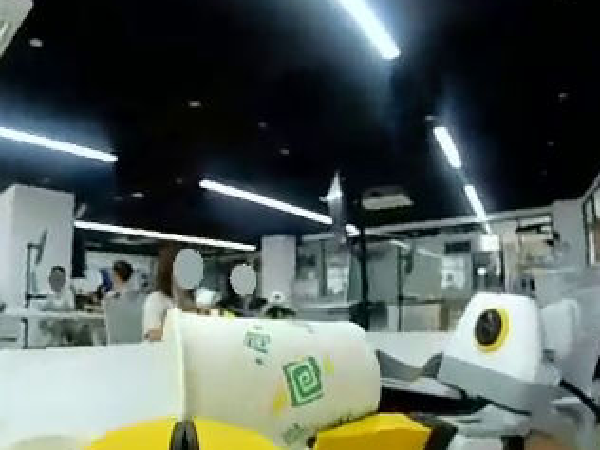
Question: Give the depth of the point at (337, 103) relative to the camera.
1: 2.08 metres
2: 3.54 metres
Answer: 2: 3.54 metres

Question: Please tell me the depth of the point at (114, 223) as seen from the camera.
1: 7.47 metres
2: 4.90 metres
3: 11.39 metres
Answer: 2: 4.90 metres

Question: Using depth, how far is the point at (450, 73) from the point at (492, 137)?
1: 0.76 metres
2: 1.57 metres
Answer: 2: 1.57 metres

Question: Give me the direct distance from the point at (439, 101) to the point at (114, 223).
1: 1.87 metres
2: 2.79 metres
3: 4.18 metres
Answer: 3: 4.18 metres

